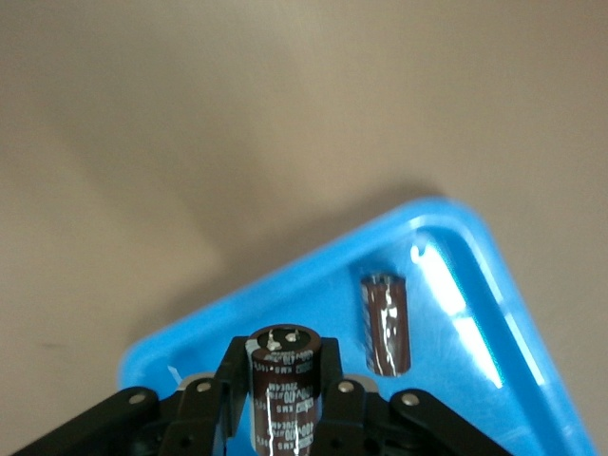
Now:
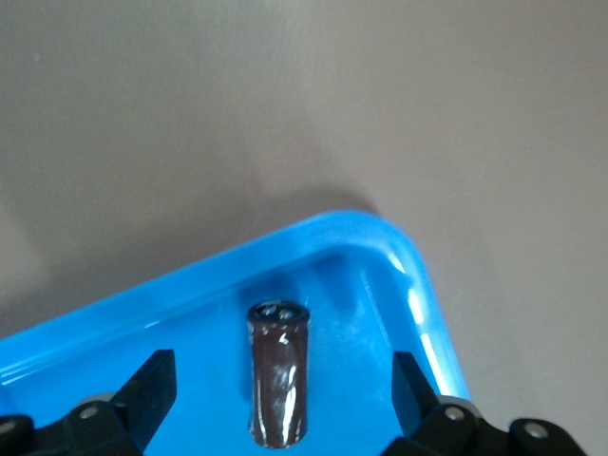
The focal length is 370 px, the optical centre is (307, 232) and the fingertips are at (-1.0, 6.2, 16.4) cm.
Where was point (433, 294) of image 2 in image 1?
[498, 256]
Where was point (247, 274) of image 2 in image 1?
[355, 254]
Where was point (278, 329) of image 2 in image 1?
[384, 291]
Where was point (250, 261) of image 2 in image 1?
[357, 244]
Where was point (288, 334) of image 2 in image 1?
[391, 294]
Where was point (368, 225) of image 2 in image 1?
[442, 208]
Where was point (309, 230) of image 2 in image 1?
[401, 217]
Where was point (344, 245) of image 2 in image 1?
[426, 225]
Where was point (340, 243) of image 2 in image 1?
[423, 224]
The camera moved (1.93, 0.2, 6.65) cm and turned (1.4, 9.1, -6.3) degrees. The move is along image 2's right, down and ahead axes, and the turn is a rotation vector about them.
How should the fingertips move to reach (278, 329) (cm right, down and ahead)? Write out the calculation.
Match in image 1: (384, 291)
Lens distortion: small
Without the rotation = (384, 291) rotated by (-1.4, -9.1, 6.3) degrees = (317, 304)
Disparity in x = 317 - 278 = 39 px
Pixels from centre = 317 - 307 = 10 px
Depth = (focal length * move right - pixels from centre * move ahead) / disparity = (370 * 1.93 - 10 * 6.65) / 39 = (714.1 - 66.5) / 39 = 647.6 / 39 = 16.6 cm
Right of the camera = (x - centre x) * depth / focal length = (278 - 307) * 16.6 / 370 = -1.3 cm
Down from the camera = (y - centre y) * depth / focal length = (329 - 232) * 16.6 / 370 = 4.4 cm
Offset = (right, down, depth) - fingertips = (-1.3, 4.4, 16.6) - (-1.0, 6.2, 16.4) = (-0.3, -1.8, 0.2) cm
Is that point where the fingertips would close? no
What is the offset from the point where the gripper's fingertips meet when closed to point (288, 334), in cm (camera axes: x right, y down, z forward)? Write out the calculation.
Match in image 1: (391, 294)
Lens distortion: small
Without the rotation = (391, 294) rotated by (-1.4, -9.1, 6.3) degrees = (324, 307)
Disparity in x = 324 - 288 = 36 px
Pixels from centre = 324 - 307 = 17 px
Depth = (focal length * move right - pixels from centre * move ahead) / disparity = (370 * 1.93 - 17 * 6.65) / 36 = (714.1 - 113.05) / 36 = 601.05 / 36 = 16.7 cm
Right of the camera = (x - centre x) * depth / focal length = (288 - 307) * 16.7 / 370 = -0.9 cm
Down from the camera = (y - centre y) * depth / focal length = (334 - 232) * 16.7 / 370 = 4.6 cm
Offset = (right, down, depth) - fingertips = (-0.9, 4.6, 16.7) - (-1.0, 6.2, 16.4) = (0.1, -1.6, 0.3) cm
Is that point where the fingertips would close? maybe
